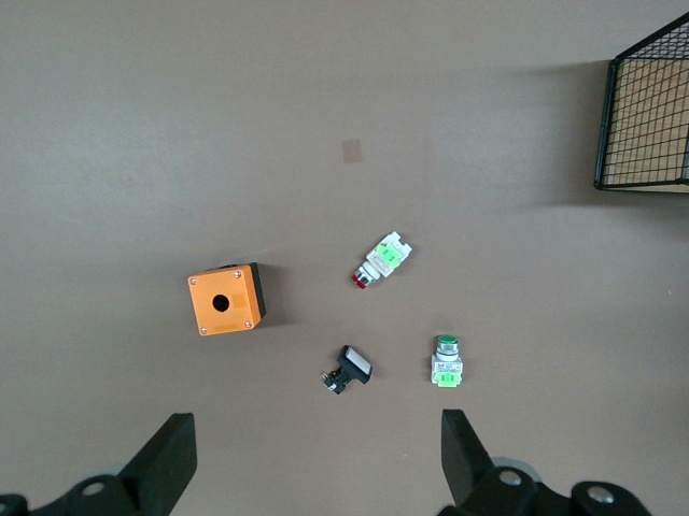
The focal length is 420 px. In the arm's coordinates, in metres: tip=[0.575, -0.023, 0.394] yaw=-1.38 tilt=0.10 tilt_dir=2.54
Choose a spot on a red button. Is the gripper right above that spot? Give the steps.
Red button: at (381, 258)
Where the gripper would land: (361, 261)
Gap right in the picture ≈ 0.026 m
Gap up in the picture ≈ 0.007 m
Picture right, in the arm's axes = (cos(yaw), sin(yaw)) = (cos(-1.38), sin(-1.38)) = (0.190, -0.982)
Picture up, in the arm's axes = (-sin(yaw), cos(yaw)) = (0.982, 0.190)
Move = gap right × picture right + gap up × picture up = 0.026 × (0.190, -0.982) + 0.007 × (0.982, 0.190) = (0.012, -0.024) m
New position = tip + move = (0.575, -0.023) + (0.012, -0.024) = (0.587, -0.047) m
Length of the move = √(0.012² + (-0.024)²) = 0.027 m
Lined up (within 0.02 m)? 0.027 ≥ 0.02, so no
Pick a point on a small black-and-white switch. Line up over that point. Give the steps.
Small black-and-white switch: at (351, 368)
Where the gripper would land: (361, 261)
Gap right in the picture ≈ -0.015 m
Gap up in the picture ≈ -0.139 m
Picture right, in the arm's axes = (cos(yaw), sin(yaw)) = (cos(-1.38), sin(-1.38)) = (0.190, -0.982)
Picture up, in the arm's axes = (-sin(yaw), cos(yaw)) = (0.982, 0.190)
Move = gap right × picture right + gap up × picture up = -0.015 × (0.190, -0.982) + (-0.139) × (0.982, 0.190) = (-0.139, -0.012) m
New position = tip + move = (0.575, -0.023) + (-0.139, -0.012) = (0.436, -0.035) m
Length of the move = √((-0.139)² + (-0.012)²) = 0.140 m
Lined up already (within 0.02 m)? 0.140 ≥ 0.02, so no
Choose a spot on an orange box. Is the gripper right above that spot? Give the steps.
Orange box: at (225, 300)
Where the gripper would land: (361, 261)
Gap right in the picture ≈ -0.171 m
Gap up in the picture ≈ -0.040 m
Picture right, in the arm's axes = (cos(yaw), sin(yaw)) = (cos(-1.38), sin(-1.38)) = (0.190, -0.982)
Picture up, in the arm's axes = (-sin(yaw), cos(yaw)) = (0.982, 0.190)
Move = gap right × picture right + gap up × picture up = -0.171 × (0.190, -0.982) + (-0.040) × (0.982, 0.190) = (-0.072, 0.160) m
New position = tip + move = (0.575, -0.023) + (-0.072, 0.160) = (0.503, 0.137) m
Length of the move = √((-0.072)² + 0.160²) = 0.175 m
Lined up (within 0.02 m)? 0.175 ≥ 0.02, so no
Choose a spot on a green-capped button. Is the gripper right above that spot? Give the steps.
Green-capped button: at (447, 363)
Where the gripper would land: (361, 261)
Gap right in the picture ≈ 0.112 m
Gap up in the picture ≈ -0.135 m
Picture right, in the arm's axes = (cos(yaw), sin(yaw)) = (cos(-1.38), sin(-1.38)) = (0.190, -0.982)
Picture up, in the arm's axes = (-sin(yaw), cos(yaw)) = (0.982, 0.190)
Move = gap right × picture right + gap up × picture up = 0.112 × (0.190, -0.982) + (-0.135) × (0.982, 0.190) = (-0.111, -0.136) m
New position = tip + move = (0.575, -0.023) + (-0.111, -0.136) = (0.464, -0.159) m
Length of the move = √((-0.111)² + (-0.136)²) = 0.176 m
Lined up (within 0.02 m)? 0.176 ≥ 0.02, so no
